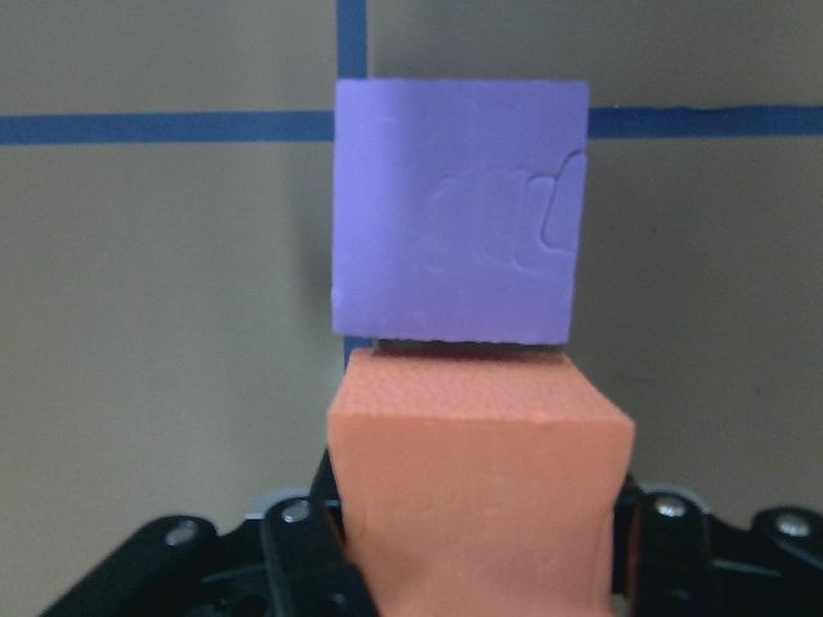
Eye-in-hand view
(1) the purple block @ (457, 214) vs the orange block @ (476, 476), which is further away
Solution: purple block
(2) Measure the width of the purple block @ (457, 214) from the image. Use centimeters. Roughly is fine. Just the number.
Solution: 6
